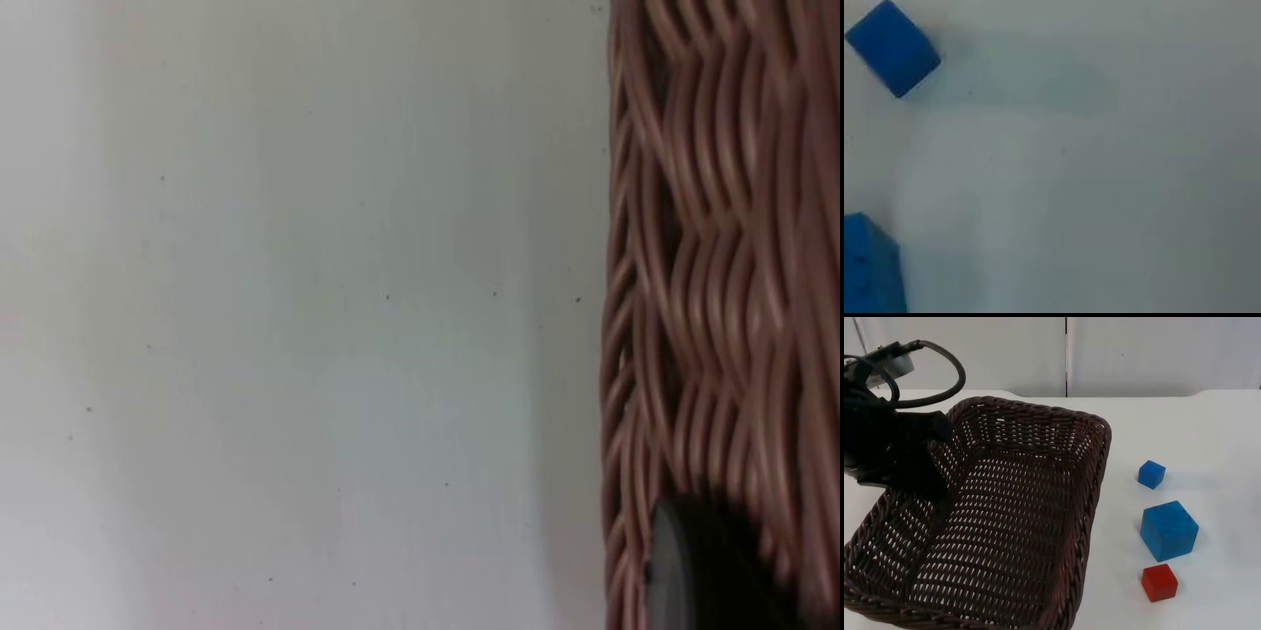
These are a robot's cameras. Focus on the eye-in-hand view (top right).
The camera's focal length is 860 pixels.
Operator: Let's figure out how wide the small blue block located at 893,49 is.
A: 3.9 cm B: 14.3 cm C: 7.5 cm D: 27.4 cm
Robot: A
Operator: how far away is the small blue block located at 893,49 from the camera in this shot
A: 39.8 cm B: 70.1 cm C: 123.5 cm
Robot: A
